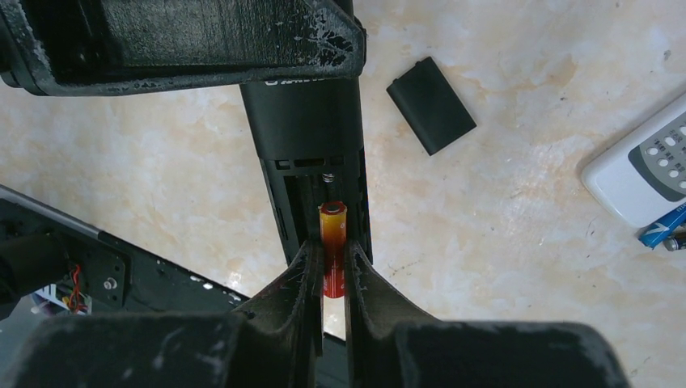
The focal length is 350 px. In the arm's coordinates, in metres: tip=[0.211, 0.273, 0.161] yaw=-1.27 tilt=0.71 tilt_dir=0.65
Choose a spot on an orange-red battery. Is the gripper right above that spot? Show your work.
Orange-red battery: at (332, 210)
Where the gripper would land: (387, 185)
Error right in the picture ≈ 0.002 m
Error up in the picture ≈ 0.018 m (as if seen from straight overhead; perspective puts the point's pixel below the landing spot)
Picture right, in the arm's axes = (cos(yaw), sin(yaw)) = (cos(-1.27), sin(-1.27)) = (0.296, -0.955)
Picture up, in the arm's axes = (-sin(yaw), cos(yaw)) = (0.955, 0.296)
Move = error right × picture right + error up × picture up = 0.002 × (0.296, -0.955) + 0.018 × (0.955, 0.296) = (0.018, 0.003) m
Target = tip + move = (0.211, 0.273) + (0.018, 0.003) = (0.229, 0.276) m
Length of the move = √(0.018² + 0.003²) = 0.018 m
Lined up (within 0.02 m)? 0.018 < 0.02, so yes
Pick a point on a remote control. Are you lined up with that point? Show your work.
Remote control: at (634, 177)
Where the gripper would land: (387, 185)
Error right in the picture ≈ 0.164 m
Error up in the picture ≈ 0.018 m
Picture right, in the arm's axes = (cos(yaw), sin(yaw)) = (cos(-1.27), sin(-1.27)) = (0.296, -0.955)
Picture up, in the arm's axes = (-sin(yaw), cos(yaw)) = (0.955, 0.296)
Move = error right × picture right + error up × picture up = 0.164 × (0.296, -0.955) + 0.018 × (0.955, 0.296) = (0.066, -0.151) m
Target = tip + move = (0.211, 0.273) + (0.066, -0.151) = (0.277, 0.122) m
Length of the move = √(0.066² + (-0.151)²) = 0.165 m
Lined up (within 0.02 m)? 0.165 ≥ 0.02, so no
